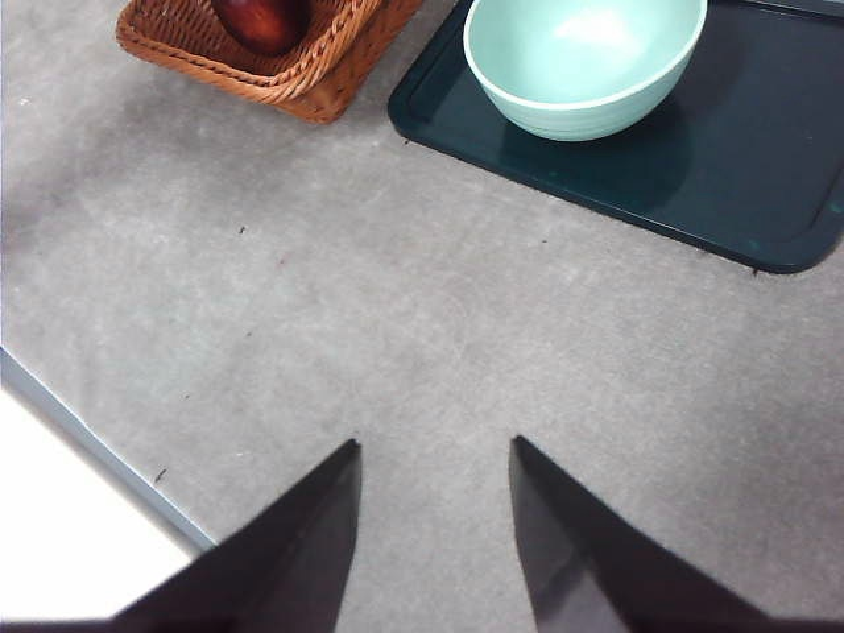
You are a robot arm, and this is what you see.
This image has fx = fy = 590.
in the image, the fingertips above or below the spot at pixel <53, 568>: above
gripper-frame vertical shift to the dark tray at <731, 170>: up: 3 cm
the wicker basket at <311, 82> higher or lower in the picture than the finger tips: higher
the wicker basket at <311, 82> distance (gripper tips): 28 cm
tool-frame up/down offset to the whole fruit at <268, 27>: up: 11 cm
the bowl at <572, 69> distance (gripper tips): 30 cm
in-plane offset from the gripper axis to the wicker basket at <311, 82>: left: 7 cm, up: 7 cm
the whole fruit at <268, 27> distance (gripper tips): 38 cm
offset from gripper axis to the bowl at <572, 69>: right: 8 cm, up: 8 cm
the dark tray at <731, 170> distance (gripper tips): 26 cm
